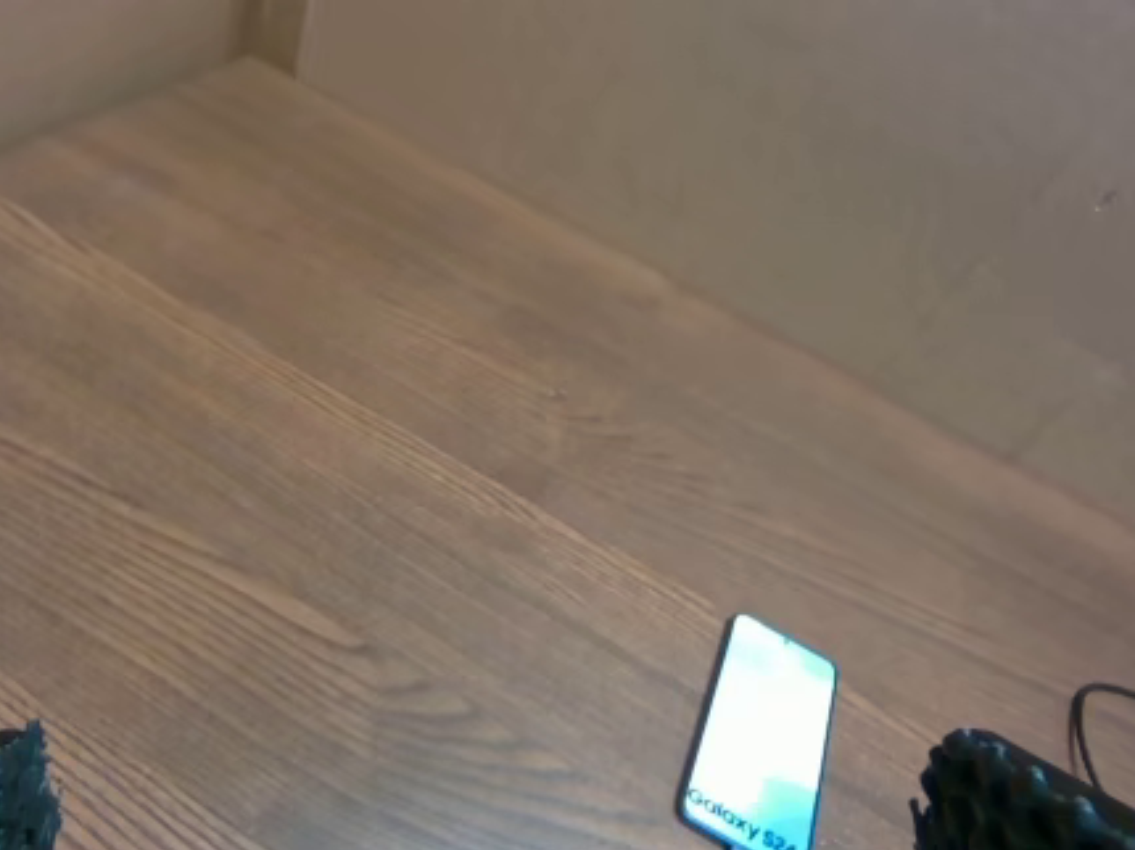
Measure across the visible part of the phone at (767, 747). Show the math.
True span ≈ 7.5 cm
Endpoints: (701, 729), (821, 762)
Apparent span = √((821 - 701)² + (762 - 729)²) = 124 px
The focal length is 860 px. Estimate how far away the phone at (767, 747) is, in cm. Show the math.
Depth = focal length × true span / apparent span = 860 × 7.5 / 124 = 52.0 cm
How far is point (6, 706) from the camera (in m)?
0.396
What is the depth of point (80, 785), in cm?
38.3
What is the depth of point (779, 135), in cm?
74.0
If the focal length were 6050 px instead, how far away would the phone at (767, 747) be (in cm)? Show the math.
Depth = focal length × true span / apparent span = 6050 × 7.5 / 124 = 365.9 cm
